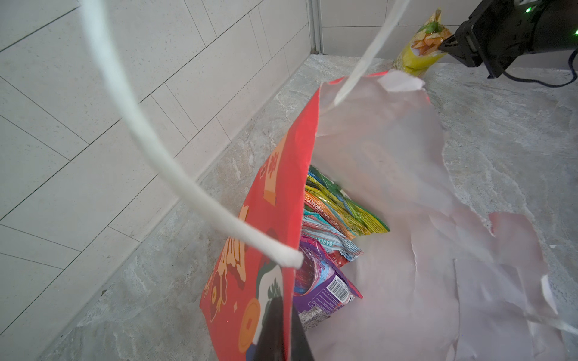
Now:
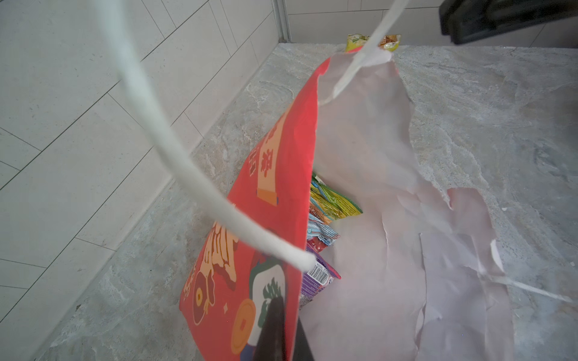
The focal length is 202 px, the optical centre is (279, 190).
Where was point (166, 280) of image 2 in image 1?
[186, 276]
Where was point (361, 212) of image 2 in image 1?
[388, 230]
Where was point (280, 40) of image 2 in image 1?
[312, 51]
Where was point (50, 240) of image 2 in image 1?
[86, 226]
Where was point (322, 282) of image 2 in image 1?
[342, 300]
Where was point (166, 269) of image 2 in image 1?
[187, 266]
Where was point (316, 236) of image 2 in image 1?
[337, 250]
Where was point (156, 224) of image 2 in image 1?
[181, 221]
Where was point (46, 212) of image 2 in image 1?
[86, 200]
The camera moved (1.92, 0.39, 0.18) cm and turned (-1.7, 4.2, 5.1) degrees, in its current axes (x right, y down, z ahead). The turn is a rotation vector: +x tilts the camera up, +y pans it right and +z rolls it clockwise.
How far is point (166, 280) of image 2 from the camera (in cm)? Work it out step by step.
Same point in image 1: (186, 276)
Lens distortion: small, but non-square pixels can throw off triangulation
Estimated depth ≈ 37.5 cm
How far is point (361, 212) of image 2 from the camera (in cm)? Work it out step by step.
Same point in image 1: (388, 230)
Lens distortion: small
With the camera's turn undone = (388, 230) rotated by (1.7, -4.2, -5.1) degrees = (372, 214)
Disparity in x = 372 - 361 = 11 px
Pixels from centre = 372 - 279 = 93 px
Depth = (focal length * move right - pixels from centre * move ahead) / disparity = (202 * 1.92 - 93 * 0.18) / 11 = (387.84 - 16.74) / 11 = 371.1 / 11 = 33.7 cm
